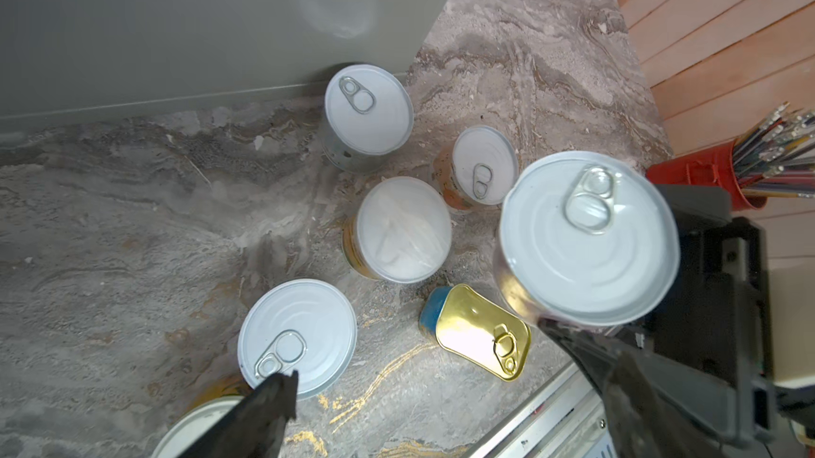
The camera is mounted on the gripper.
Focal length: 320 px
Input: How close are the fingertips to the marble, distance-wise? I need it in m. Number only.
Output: 0.271
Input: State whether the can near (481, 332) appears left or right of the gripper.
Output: right
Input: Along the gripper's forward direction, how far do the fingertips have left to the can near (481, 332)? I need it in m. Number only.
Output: 0.151
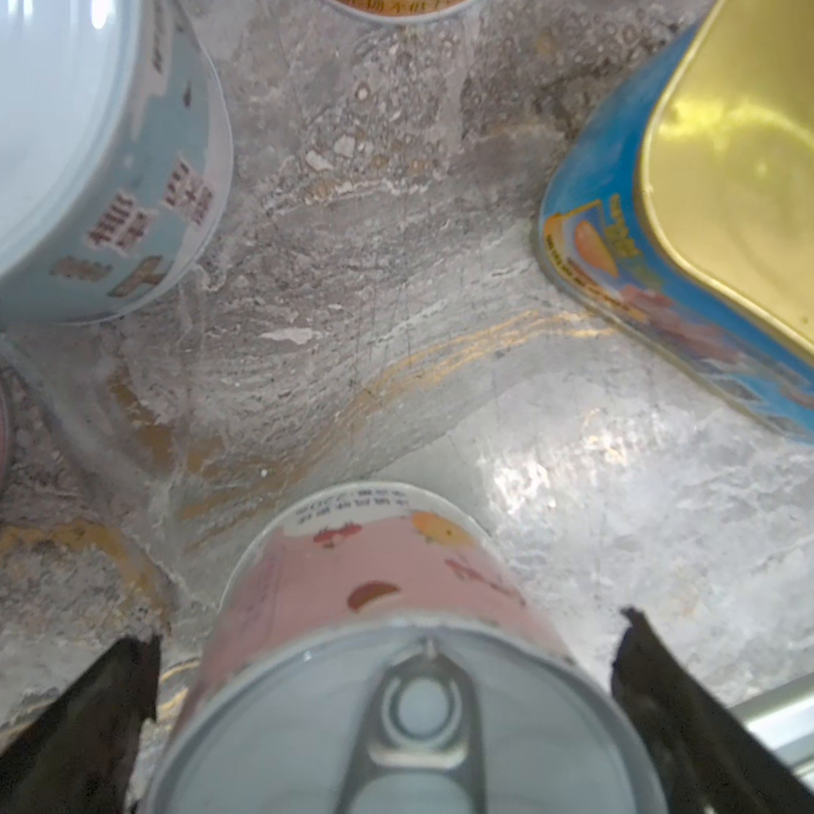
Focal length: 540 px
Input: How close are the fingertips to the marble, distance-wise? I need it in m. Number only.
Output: 0.064
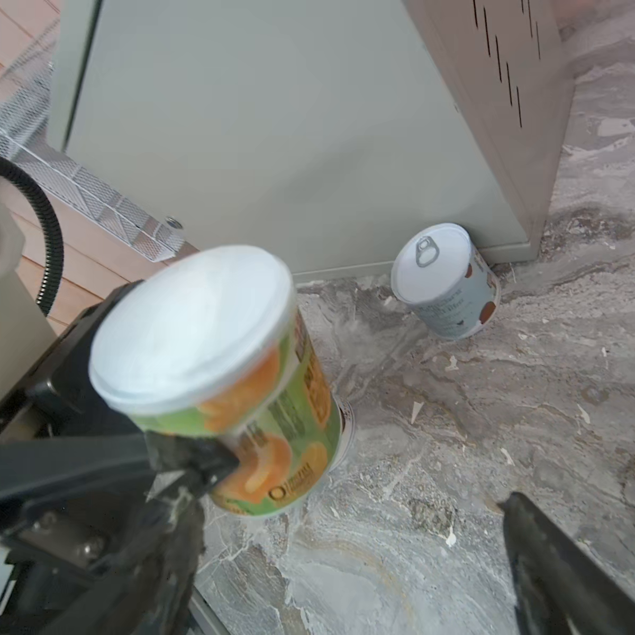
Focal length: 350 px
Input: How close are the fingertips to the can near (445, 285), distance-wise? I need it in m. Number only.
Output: 0.208
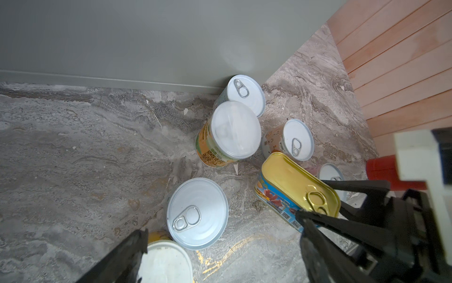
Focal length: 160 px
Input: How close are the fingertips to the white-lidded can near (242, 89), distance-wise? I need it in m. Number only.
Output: 0.223
